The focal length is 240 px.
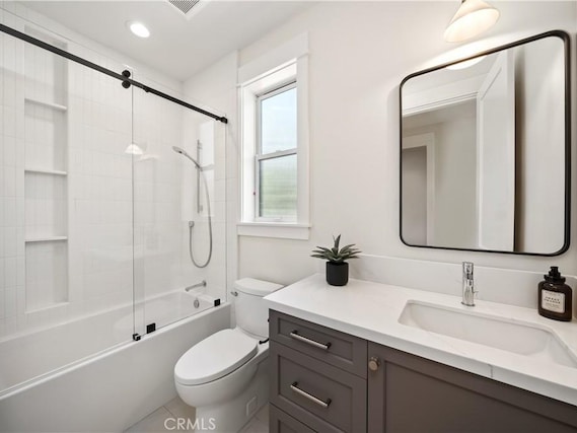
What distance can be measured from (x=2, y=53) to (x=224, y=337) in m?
2.24

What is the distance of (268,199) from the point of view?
200cm

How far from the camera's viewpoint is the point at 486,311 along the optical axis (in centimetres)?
90

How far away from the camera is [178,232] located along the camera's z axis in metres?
2.09

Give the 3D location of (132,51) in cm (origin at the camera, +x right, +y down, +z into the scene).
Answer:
(-131, -139, 199)

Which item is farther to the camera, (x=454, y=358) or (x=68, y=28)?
(x=68, y=28)

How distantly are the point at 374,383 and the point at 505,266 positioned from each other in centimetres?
75

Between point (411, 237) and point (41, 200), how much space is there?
7.98 feet

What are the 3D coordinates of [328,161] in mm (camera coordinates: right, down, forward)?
(252, -349, 1490)

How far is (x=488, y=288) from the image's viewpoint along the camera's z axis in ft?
3.29

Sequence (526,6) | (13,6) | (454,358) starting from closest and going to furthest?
(454,358), (526,6), (13,6)

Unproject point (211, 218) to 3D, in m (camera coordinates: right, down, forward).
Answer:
(-0.70, 0.02, 2.14)

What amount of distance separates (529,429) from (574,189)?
0.83 metres

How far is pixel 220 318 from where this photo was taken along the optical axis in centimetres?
193

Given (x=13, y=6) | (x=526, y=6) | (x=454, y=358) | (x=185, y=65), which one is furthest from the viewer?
(x=185, y=65)

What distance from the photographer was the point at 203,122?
210 centimetres

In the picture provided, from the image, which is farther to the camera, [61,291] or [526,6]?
[61,291]

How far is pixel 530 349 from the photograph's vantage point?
805mm

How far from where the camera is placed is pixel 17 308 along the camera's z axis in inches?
61.4

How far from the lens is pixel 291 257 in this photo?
64.7 inches

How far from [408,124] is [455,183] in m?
0.38

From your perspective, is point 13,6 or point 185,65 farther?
point 185,65

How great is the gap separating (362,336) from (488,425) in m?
0.37
